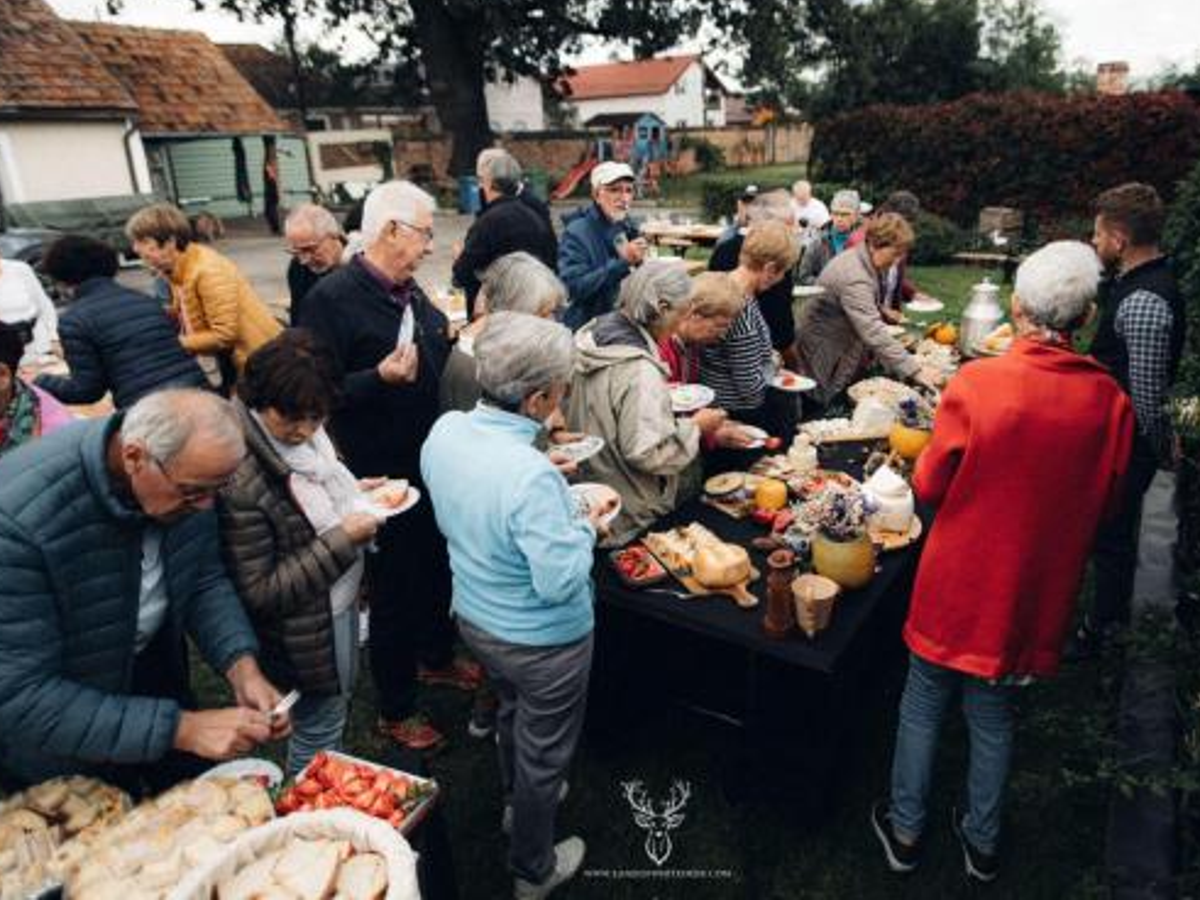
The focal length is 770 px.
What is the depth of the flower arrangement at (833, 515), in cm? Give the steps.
Edges: (796, 511), (871, 511)
Physical size ≈ 27.9 cm
Size in pixels = 871 − 796 = 75 px
Distance from the camera = focal length × physical size ÷ size in pixels = 770 × 27.9 ÷ 75 = 286.4 cm
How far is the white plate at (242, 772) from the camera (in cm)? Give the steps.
Edges: (204, 772), (282, 784)
Physical size ≈ 21.0 cm
Size in pixels = √((282 − 204)² + (784 − 772)²) = 79 px
Distance from the camera = focal length × physical size ÷ size in pixels = 770 × 21.0 ÷ 79 = 204.7 cm
